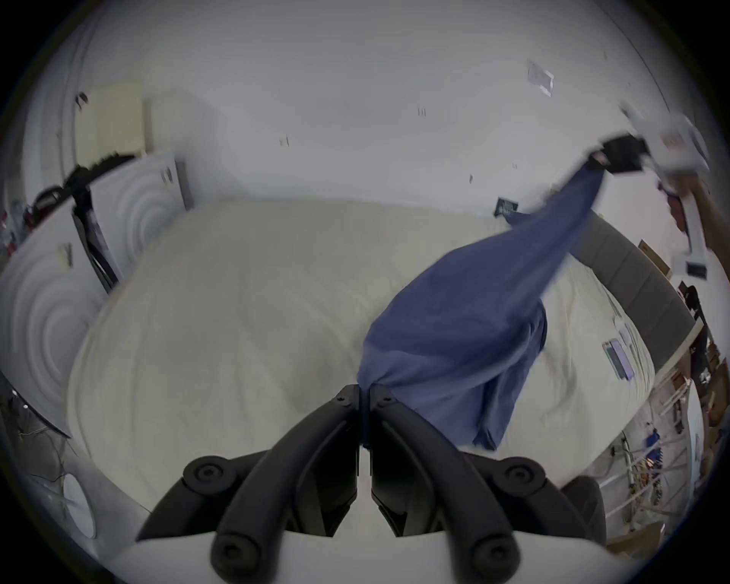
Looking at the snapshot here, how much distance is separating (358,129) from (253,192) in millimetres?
641

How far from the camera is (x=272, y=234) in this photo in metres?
0.612

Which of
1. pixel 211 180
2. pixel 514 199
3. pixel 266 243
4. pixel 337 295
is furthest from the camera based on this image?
pixel 514 199

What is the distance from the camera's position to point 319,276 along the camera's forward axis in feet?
1.595

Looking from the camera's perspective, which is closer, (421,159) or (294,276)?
(294,276)

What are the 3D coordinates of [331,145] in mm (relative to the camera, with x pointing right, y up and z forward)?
(-164, 708, 878)

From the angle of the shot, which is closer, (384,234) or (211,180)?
(384,234)

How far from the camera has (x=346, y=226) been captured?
68.6 centimetres

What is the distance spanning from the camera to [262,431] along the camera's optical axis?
0.243m

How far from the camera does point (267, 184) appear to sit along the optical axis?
38.66 inches

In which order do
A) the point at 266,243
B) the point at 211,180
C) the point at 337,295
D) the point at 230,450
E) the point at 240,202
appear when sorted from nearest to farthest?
the point at 230,450
the point at 337,295
the point at 266,243
the point at 240,202
the point at 211,180

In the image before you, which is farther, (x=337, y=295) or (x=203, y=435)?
(x=337, y=295)

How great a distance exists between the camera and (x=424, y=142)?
0.873m

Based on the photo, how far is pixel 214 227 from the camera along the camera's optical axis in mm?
627

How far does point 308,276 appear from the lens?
48.5cm

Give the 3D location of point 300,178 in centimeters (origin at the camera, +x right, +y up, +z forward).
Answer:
(-33.0, 58.7, 97.9)

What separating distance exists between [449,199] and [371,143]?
51.9 centimetres

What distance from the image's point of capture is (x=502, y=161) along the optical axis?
89.8 cm

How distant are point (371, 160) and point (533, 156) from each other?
3.206 feet

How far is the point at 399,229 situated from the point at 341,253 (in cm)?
26.0

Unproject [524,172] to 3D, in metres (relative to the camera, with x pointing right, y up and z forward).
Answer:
(0.948, 0.715, 0.925)

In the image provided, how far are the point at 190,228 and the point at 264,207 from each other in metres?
0.309

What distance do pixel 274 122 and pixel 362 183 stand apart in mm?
553
